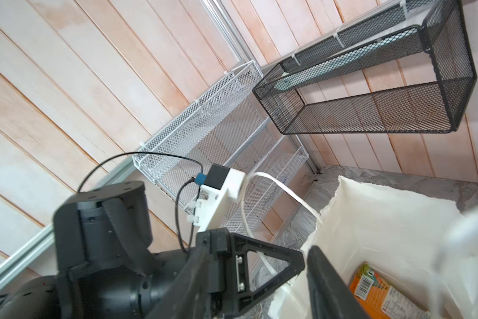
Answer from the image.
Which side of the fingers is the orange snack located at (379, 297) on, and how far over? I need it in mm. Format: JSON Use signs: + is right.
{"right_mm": 185}
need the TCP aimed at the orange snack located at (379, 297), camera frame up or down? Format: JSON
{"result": "down"}
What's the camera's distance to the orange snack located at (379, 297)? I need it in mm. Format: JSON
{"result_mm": 323}
